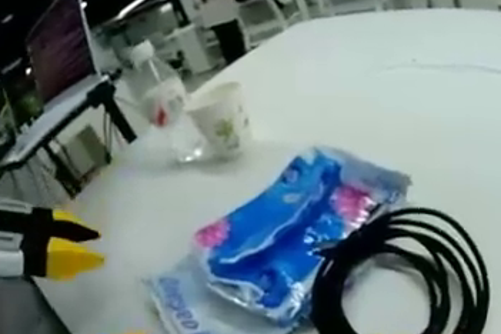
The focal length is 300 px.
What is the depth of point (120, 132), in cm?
76.4
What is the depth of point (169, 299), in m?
0.217
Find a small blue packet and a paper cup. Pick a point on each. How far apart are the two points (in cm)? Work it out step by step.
Small blue packet: at (259, 256), depth ≈ 20.4 cm
Paper cup: at (217, 113), depth ≈ 34.0 cm
Offset across the image ≈ 14.4 cm
Depth offset = 34.0 - 20.4 = 13.6 cm
Distance = √(offset across the image² + depth offset²) = √(14.4² + 13.6²) = 19.8 cm
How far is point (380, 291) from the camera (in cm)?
18.2
